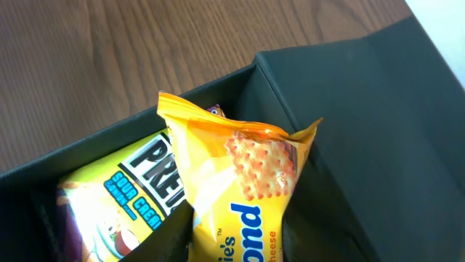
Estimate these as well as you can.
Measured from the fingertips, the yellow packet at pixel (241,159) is 33 mm away.
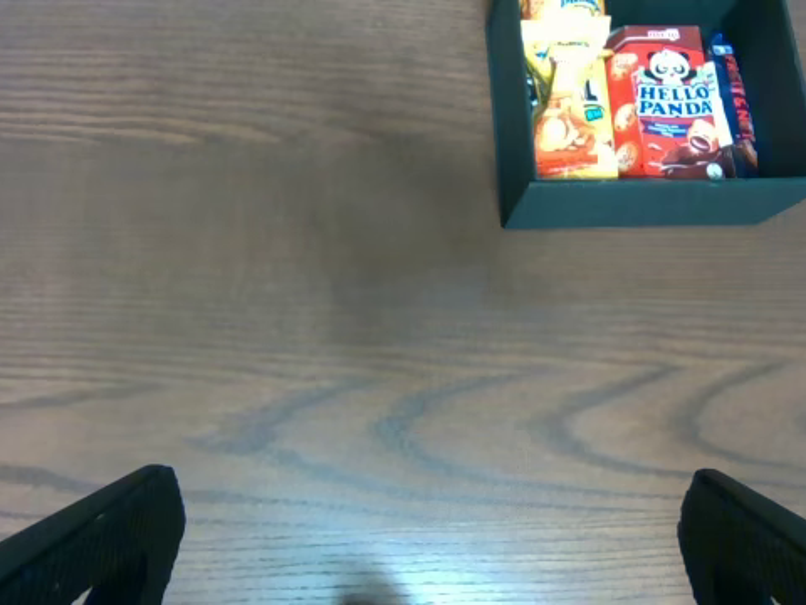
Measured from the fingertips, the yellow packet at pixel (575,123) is 346 mm away.
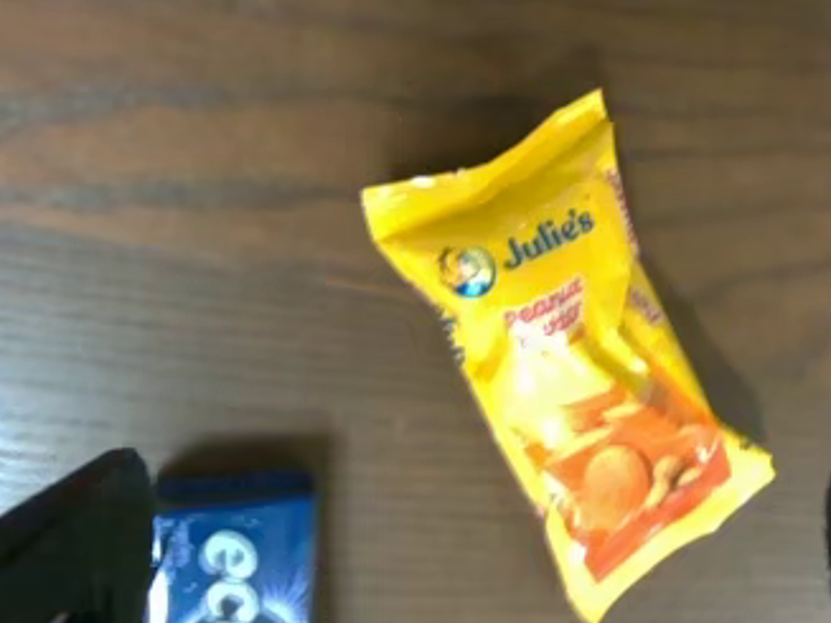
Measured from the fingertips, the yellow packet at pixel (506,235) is 101 mm away.
